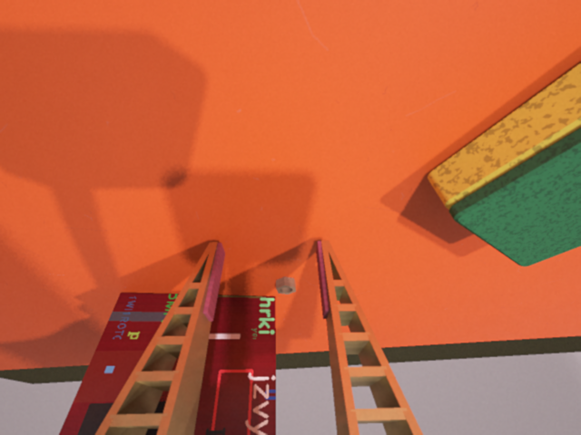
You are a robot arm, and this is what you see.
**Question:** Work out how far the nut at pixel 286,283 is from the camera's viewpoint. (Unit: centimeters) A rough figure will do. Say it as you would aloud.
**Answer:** Seventeen centimetres

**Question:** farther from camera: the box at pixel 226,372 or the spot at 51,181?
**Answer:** The box at pixel 226,372

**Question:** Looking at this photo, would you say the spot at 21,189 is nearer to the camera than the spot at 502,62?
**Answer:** Nope

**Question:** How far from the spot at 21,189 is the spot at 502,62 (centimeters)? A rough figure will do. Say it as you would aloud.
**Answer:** Eighteen centimetres

